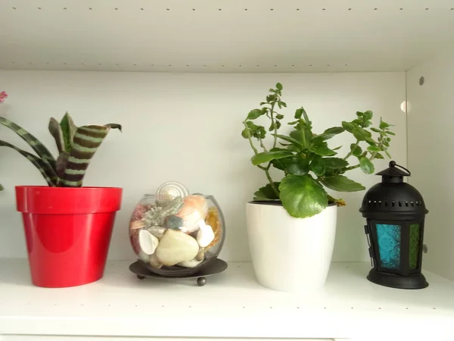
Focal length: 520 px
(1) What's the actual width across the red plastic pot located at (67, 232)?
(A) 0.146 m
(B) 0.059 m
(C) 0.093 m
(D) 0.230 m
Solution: (A)
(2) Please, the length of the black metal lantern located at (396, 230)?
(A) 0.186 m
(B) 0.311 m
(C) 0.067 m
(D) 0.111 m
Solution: (A)
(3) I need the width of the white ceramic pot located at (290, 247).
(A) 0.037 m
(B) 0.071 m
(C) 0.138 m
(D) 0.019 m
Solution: (C)
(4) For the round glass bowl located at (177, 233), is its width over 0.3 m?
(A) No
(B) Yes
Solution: (A)
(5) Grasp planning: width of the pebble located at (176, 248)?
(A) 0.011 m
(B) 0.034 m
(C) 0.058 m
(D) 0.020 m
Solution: (C)
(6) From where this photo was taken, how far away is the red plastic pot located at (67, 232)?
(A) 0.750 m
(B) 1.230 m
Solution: (A)
